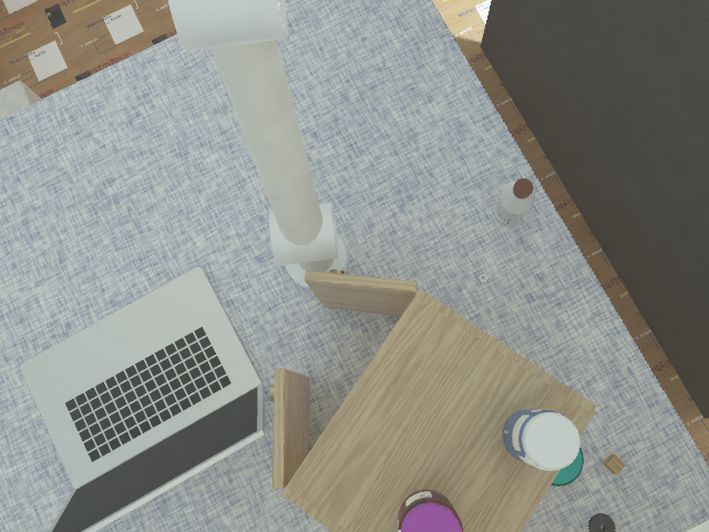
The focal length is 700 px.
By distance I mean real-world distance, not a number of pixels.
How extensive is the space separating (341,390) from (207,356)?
0.236 metres

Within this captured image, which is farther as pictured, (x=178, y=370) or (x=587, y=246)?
(x=587, y=246)

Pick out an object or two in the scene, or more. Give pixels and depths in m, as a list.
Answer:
- gear (599, 521): 1.107 m
- jar (541, 439): 0.743 m
- laptop (145, 399): 1.183 m
- bottle (514, 203): 1.108 m

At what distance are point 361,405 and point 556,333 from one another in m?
0.438

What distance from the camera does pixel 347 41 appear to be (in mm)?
1307

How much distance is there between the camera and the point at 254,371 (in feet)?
3.879

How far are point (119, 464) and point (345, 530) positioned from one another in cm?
47.4

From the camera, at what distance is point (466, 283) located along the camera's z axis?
3.948 ft

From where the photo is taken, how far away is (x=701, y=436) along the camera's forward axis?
5.937ft

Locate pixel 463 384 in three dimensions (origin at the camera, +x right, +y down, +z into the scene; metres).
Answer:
(0.142, 0.153, 0.901)

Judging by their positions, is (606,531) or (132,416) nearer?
(606,531)

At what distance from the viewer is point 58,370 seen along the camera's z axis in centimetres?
120.2

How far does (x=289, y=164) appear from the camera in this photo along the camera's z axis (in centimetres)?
83.1

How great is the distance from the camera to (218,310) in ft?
3.959

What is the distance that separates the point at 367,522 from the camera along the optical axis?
2.869 feet

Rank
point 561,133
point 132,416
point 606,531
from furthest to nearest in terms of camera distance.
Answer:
point 561,133 → point 132,416 → point 606,531

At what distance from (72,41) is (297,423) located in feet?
5.388

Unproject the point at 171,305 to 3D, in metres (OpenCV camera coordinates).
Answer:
(-0.318, 0.068, 1.214)
